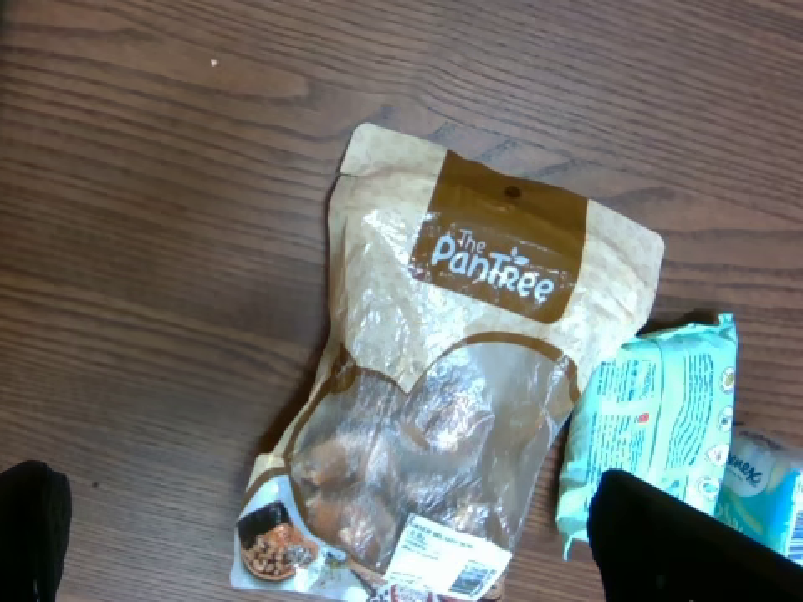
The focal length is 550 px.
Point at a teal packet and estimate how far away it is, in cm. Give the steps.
Pixel: (653, 412)
Edges: (570, 427), (728, 443)
Apparent span = √((728 - 570)² + (443 - 427)²) = 159 px
Real span ≈ 7.6 cm
Depth = focal length × real span / apparent span = 550 × 7.6 / 159 = 26.3 cm
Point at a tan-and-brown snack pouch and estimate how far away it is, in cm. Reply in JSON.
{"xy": [494, 275], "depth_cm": 23.2}
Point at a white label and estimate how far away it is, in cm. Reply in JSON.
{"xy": [445, 562], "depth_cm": 24.8}
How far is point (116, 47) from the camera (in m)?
0.243
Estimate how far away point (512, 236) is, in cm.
23.2
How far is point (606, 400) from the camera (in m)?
0.254
